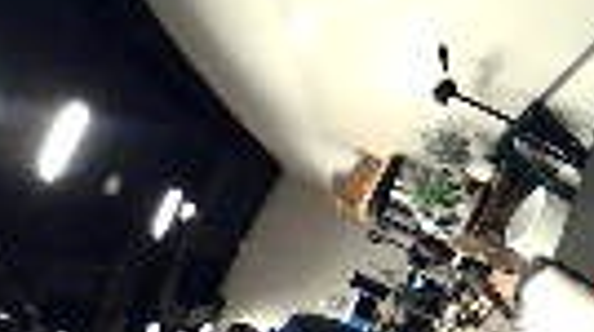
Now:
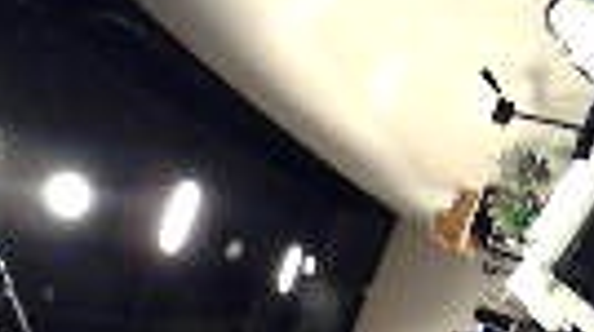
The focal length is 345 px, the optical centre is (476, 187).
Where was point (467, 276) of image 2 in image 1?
[351, 242]
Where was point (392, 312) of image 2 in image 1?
[265, 270]
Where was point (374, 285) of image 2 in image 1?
[249, 240]
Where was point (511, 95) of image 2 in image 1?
[457, 75]
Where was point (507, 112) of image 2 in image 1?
[447, 92]
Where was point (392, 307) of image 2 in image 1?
[265, 266]
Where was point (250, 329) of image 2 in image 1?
[119, 275]
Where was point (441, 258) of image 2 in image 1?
[322, 221]
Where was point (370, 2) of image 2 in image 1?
out of view
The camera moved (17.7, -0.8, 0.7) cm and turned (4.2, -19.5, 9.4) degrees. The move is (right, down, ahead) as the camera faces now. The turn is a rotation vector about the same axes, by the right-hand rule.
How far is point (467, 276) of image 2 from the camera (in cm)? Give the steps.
Match in image 1: (351, 242)
Lens distortion: too large to triangulate
Depth by eye ≈ 640.8 cm
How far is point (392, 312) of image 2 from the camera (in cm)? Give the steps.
Match in image 1: (265, 270)
Lens distortion: too large to triangulate
Depth by eye ≈ 640.4 cm
